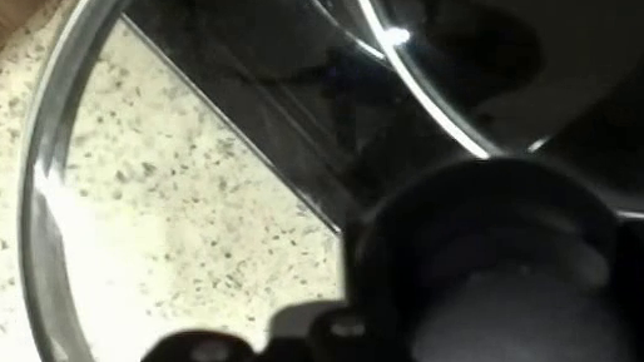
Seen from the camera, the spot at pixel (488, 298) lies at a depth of 6 in.
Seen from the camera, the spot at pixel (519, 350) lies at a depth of 6 in.
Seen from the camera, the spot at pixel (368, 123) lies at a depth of 13 in.
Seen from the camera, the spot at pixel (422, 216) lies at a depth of 6 in.
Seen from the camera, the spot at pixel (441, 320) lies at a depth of 6 in.
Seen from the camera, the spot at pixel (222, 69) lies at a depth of 12 in.
